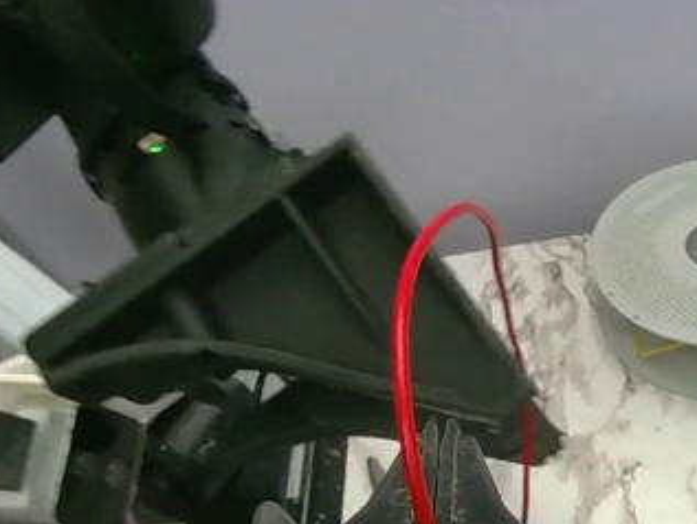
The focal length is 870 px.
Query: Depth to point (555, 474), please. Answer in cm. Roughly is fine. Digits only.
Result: 60
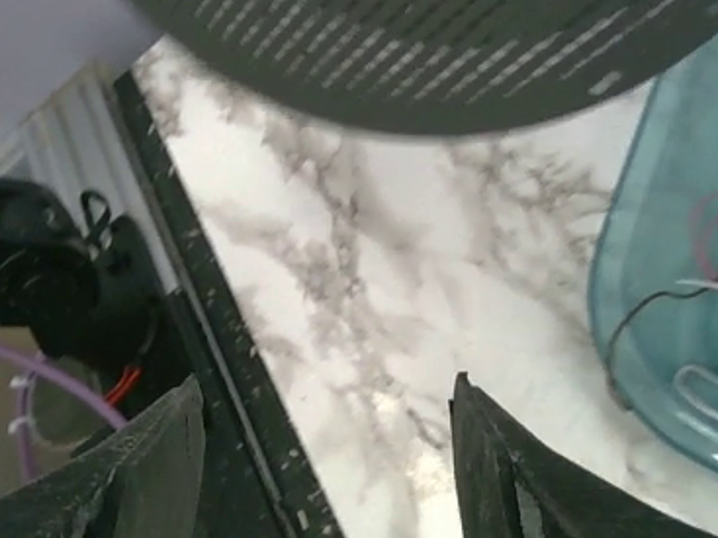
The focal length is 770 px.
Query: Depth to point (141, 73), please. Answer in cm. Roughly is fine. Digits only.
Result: 67
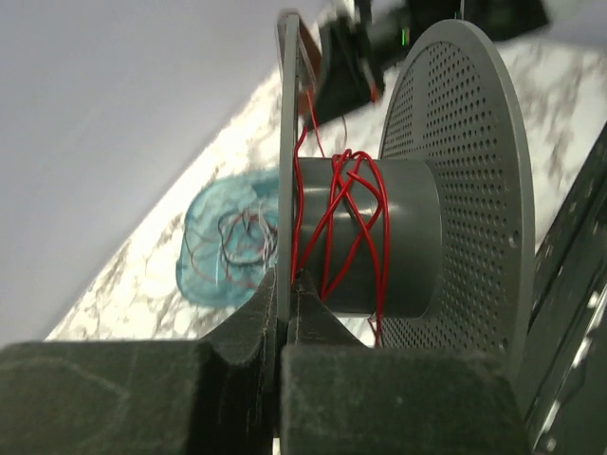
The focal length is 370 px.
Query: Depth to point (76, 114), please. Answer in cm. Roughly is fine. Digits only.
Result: 64
